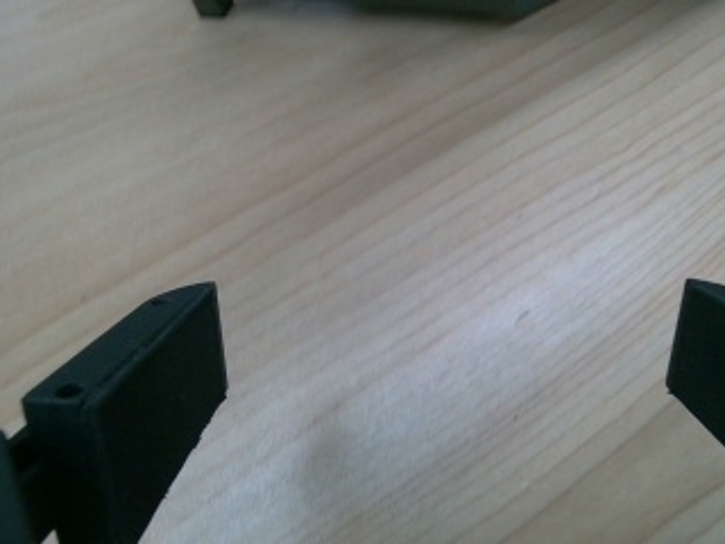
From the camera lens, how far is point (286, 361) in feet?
0.566

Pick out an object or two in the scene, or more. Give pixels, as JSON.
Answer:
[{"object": "tray", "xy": [211, 5]}]

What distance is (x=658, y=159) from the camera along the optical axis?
0.186 meters

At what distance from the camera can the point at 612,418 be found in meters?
0.149

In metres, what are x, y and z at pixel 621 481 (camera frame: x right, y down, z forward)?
(0.077, 0.062, 0.140)

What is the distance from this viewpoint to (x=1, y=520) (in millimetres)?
49

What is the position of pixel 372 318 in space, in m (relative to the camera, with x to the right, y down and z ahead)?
(0.004, 0.016, 0.175)

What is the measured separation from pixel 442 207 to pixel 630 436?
101 millimetres

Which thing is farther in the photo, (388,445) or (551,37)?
(551,37)

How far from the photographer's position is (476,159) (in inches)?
7.77

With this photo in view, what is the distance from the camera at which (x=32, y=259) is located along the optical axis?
206 millimetres

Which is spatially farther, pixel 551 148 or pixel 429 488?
pixel 551 148

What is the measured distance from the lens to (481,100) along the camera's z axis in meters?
0.212

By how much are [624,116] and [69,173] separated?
240mm

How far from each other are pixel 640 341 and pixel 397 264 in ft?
0.284

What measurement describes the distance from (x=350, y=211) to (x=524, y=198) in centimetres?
6.8

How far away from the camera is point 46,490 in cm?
6.3
